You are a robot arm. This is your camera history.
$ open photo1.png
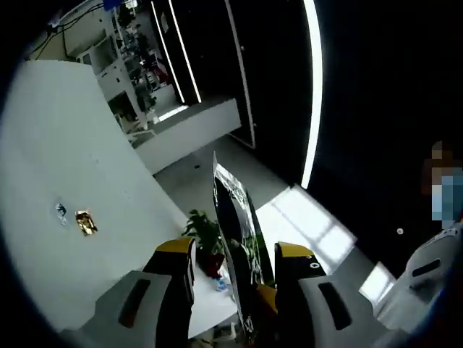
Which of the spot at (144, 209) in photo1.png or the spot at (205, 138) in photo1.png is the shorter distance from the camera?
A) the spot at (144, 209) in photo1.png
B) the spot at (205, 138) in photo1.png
A
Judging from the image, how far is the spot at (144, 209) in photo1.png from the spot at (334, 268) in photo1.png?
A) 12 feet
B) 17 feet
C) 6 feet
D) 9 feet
D
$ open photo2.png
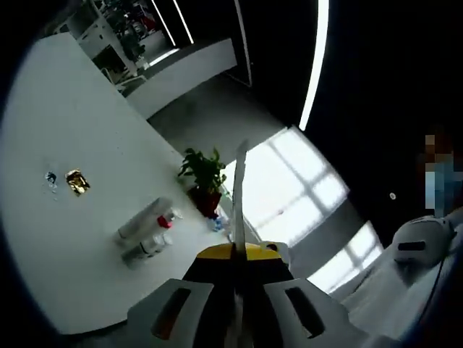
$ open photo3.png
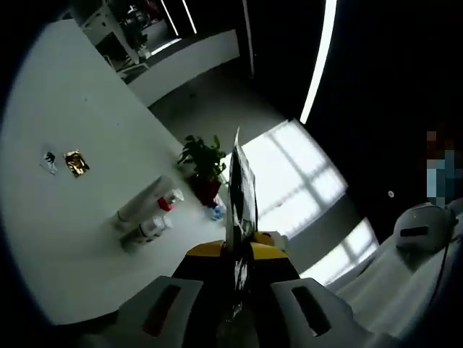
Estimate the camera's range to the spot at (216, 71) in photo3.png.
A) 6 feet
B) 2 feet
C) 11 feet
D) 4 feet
C
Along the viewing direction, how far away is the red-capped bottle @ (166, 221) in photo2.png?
1 foot
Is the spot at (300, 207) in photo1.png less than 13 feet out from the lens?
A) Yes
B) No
A
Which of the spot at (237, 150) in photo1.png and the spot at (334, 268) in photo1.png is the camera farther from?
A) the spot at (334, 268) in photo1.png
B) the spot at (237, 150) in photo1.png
B
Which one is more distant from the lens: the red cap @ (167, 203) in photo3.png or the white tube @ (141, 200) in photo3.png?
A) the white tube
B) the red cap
B
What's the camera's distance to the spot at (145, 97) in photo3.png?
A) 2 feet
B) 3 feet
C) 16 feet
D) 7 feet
D
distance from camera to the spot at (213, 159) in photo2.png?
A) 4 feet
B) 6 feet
A
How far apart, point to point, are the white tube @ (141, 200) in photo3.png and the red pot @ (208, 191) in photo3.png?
3 feet
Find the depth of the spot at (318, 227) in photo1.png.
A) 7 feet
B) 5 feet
A
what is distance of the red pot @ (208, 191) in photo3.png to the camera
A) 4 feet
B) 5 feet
A
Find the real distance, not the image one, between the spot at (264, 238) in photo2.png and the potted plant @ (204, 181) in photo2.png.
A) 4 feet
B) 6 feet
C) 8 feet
B
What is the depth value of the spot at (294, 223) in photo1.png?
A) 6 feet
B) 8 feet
B
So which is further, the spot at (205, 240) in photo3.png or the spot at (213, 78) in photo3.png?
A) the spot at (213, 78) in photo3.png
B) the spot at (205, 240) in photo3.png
A
